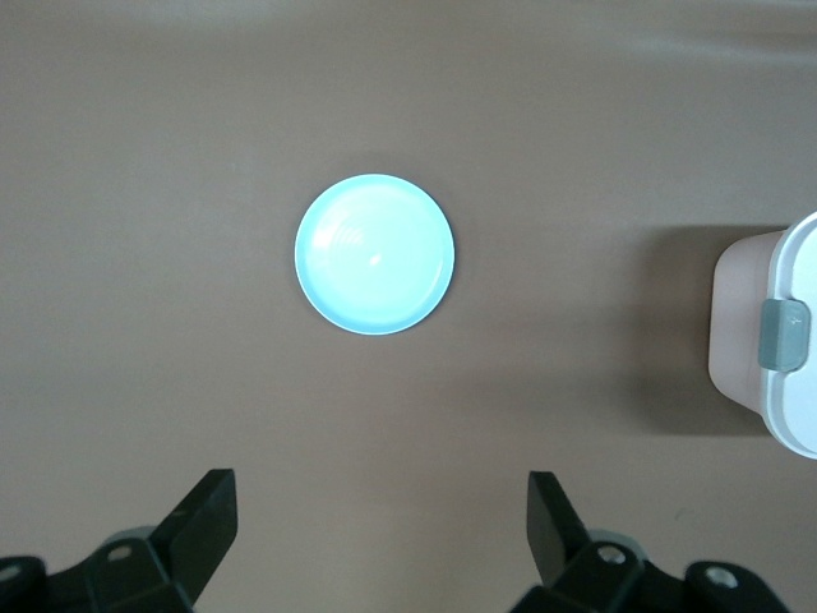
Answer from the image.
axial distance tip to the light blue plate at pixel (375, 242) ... 43 cm.
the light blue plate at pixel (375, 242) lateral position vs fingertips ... Left: 3 cm.
